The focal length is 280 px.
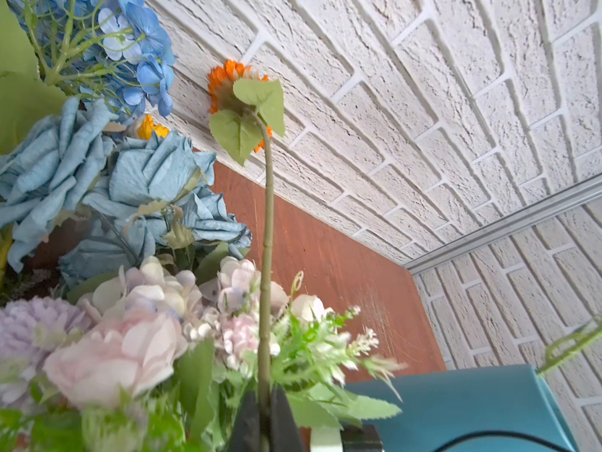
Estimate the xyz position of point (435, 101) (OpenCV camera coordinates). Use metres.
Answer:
(0.201, -0.175, 0.472)

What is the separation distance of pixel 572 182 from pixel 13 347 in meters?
0.949

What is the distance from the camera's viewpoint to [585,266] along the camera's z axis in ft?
2.232

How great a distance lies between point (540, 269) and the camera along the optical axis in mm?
726

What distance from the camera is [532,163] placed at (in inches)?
24.84

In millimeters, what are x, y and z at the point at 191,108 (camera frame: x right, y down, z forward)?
(-156, -154, 387)

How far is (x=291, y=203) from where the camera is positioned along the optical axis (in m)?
0.579

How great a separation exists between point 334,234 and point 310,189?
0.110m

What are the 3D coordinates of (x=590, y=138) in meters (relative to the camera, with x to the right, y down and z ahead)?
(0.522, -0.148, 0.600)

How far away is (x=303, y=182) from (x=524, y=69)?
349 mm

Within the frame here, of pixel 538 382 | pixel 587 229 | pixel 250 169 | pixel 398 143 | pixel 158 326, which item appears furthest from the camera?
pixel 587 229

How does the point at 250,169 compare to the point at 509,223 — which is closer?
the point at 250,169

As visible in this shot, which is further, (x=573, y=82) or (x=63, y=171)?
(x=573, y=82)

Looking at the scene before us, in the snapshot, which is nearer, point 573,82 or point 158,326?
point 158,326

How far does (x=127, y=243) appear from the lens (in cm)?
18.8

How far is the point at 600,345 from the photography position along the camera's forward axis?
0.628 m

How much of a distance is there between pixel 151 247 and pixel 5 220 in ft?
0.270

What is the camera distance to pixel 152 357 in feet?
0.372

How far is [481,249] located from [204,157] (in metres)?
0.823

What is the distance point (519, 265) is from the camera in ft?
2.475

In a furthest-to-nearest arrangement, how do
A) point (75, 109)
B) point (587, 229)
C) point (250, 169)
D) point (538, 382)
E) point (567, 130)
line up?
point (587, 229), point (567, 130), point (250, 169), point (538, 382), point (75, 109)

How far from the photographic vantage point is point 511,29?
408 mm

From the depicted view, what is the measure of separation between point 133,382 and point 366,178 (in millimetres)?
530
